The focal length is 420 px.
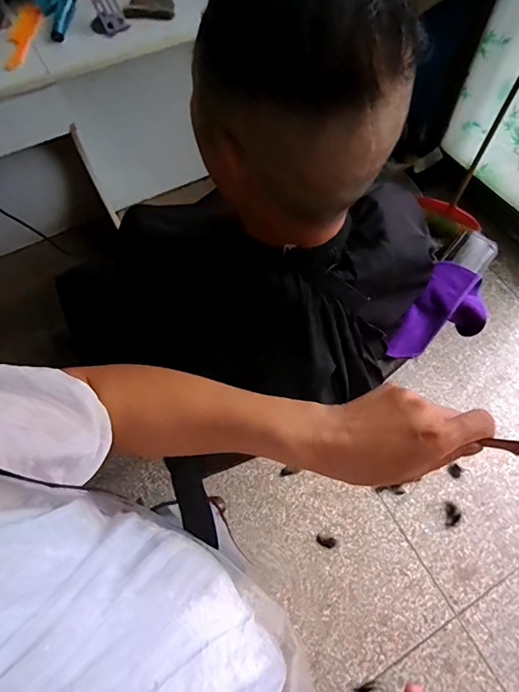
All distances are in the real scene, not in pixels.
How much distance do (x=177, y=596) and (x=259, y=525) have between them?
109.9 centimetres

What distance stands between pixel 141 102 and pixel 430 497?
59.21 inches

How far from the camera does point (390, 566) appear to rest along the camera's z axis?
1.196 m

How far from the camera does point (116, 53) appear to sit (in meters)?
1.165

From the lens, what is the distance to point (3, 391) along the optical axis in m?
0.260

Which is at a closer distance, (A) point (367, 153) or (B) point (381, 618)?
(A) point (367, 153)

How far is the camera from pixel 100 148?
1333 millimetres

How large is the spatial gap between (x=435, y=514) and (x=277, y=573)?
0.508m

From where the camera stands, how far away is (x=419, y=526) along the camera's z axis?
123.9cm

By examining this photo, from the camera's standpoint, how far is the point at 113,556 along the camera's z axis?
0.737 ft

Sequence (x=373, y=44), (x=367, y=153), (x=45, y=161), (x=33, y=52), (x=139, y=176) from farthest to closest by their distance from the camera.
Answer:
(x=139, y=176) → (x=45, y=161) → (x=33, y=52) → (x=367, y=153) → (x=373, y=44)

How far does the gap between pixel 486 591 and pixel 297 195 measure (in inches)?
51.04

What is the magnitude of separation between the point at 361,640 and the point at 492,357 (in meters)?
1.006

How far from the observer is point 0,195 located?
1250 mm

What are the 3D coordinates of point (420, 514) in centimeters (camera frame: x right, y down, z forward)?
(49.7, 51.8, 125.3)

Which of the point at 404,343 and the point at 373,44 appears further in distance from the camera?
the point at 404,343

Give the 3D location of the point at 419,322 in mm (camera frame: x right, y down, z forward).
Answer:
(229, -33, 590)

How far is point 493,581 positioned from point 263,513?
0.692m

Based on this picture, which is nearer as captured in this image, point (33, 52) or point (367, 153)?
point (367, 153)

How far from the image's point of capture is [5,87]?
1075 millimetres

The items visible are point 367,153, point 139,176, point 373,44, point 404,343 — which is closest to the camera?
point 373,44

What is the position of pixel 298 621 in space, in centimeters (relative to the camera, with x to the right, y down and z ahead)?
(11.1, 75.9, 113.7)

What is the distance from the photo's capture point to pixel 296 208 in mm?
402
